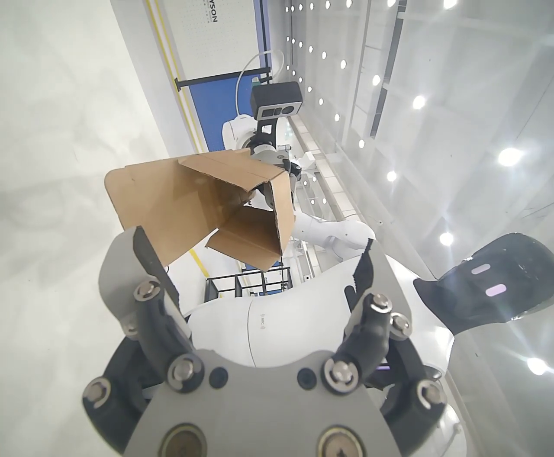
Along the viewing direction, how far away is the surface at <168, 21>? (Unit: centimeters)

Estimated at 209.5 centimeters.

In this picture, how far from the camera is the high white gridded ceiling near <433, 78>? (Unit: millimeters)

3534 millimeters.

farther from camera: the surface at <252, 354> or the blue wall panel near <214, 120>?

Probably the blue wall panel near <214, 120>.

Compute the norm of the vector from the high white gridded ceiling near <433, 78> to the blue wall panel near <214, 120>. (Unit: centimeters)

Looks like 408.3 centimeters.

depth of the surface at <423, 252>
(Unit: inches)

Its depth is about 174.6 inches.

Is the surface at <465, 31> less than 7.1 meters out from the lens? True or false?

true

